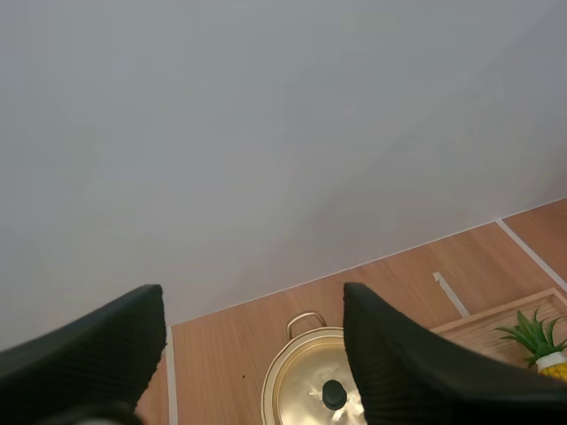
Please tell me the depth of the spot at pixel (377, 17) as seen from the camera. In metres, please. 0.287 metres.
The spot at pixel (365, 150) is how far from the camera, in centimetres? Estimated at 40.1 centimetres.
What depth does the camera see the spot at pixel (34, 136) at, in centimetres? The depth is 28.3 centimetres.
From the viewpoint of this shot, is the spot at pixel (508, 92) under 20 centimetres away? No.
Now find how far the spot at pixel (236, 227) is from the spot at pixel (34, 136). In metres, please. Somewhere around 0.226 metres.
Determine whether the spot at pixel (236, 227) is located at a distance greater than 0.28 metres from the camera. Yes.
